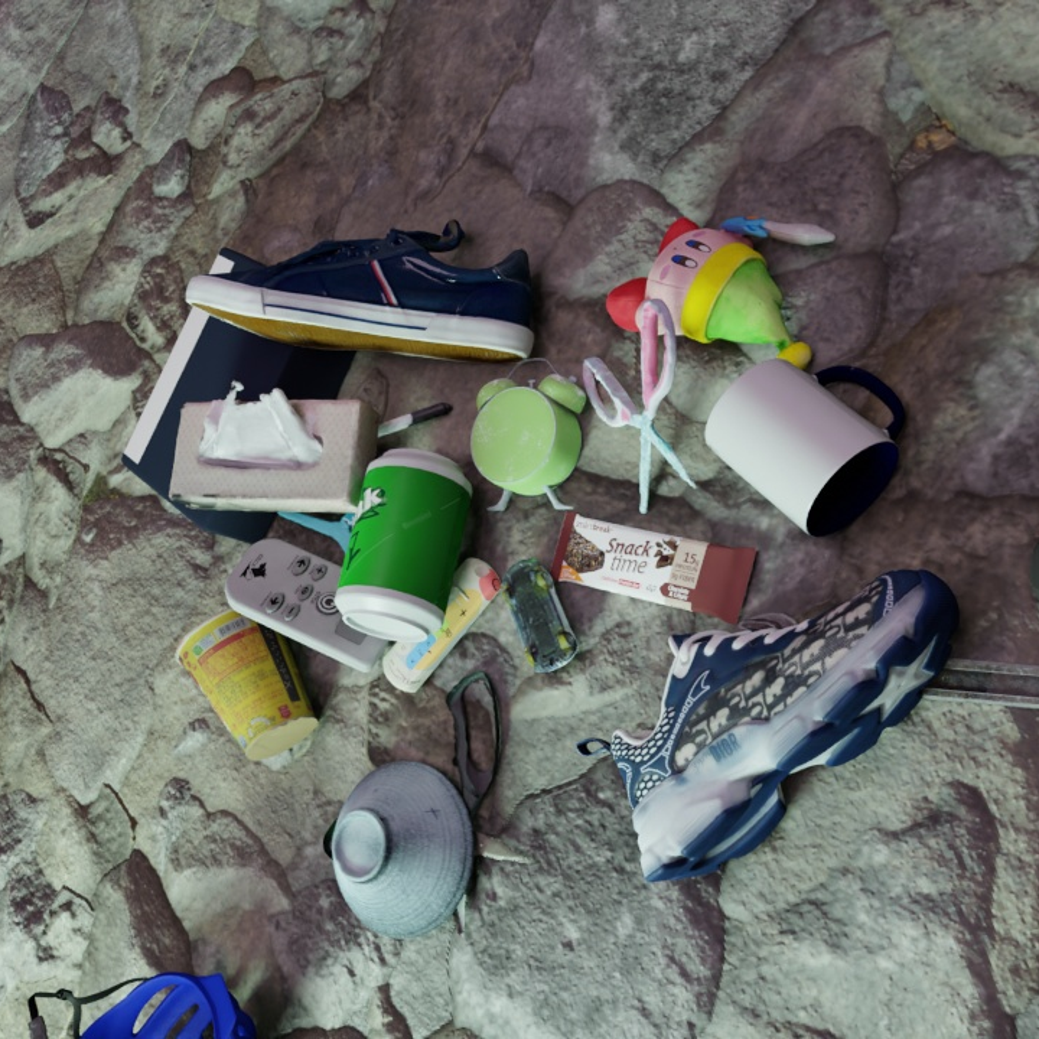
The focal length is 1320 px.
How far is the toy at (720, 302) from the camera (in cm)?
95.1
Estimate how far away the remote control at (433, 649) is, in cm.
107.4
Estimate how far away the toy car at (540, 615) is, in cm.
101.0
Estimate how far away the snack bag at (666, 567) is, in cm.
97.1
